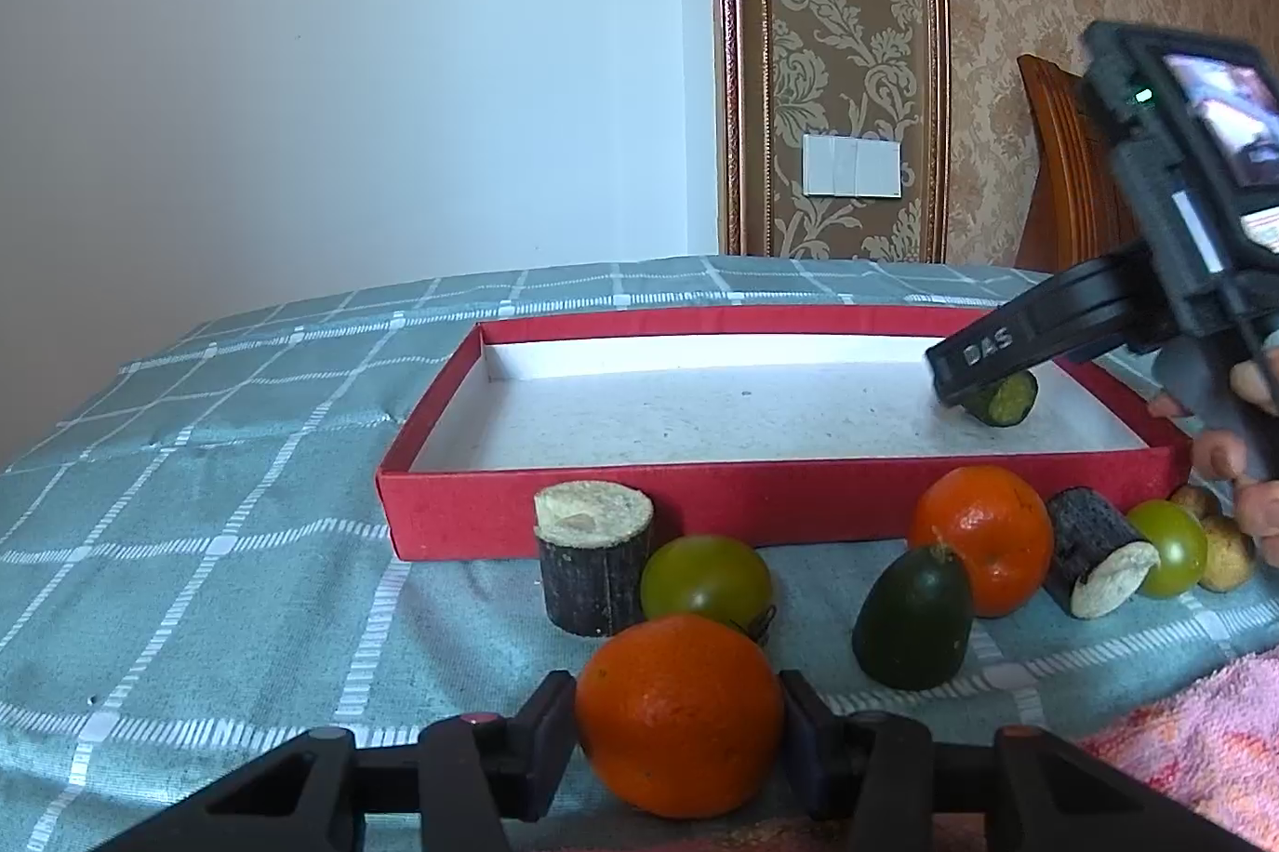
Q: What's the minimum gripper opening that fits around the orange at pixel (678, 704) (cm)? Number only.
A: 3.9
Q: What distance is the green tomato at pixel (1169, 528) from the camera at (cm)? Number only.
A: 18.4
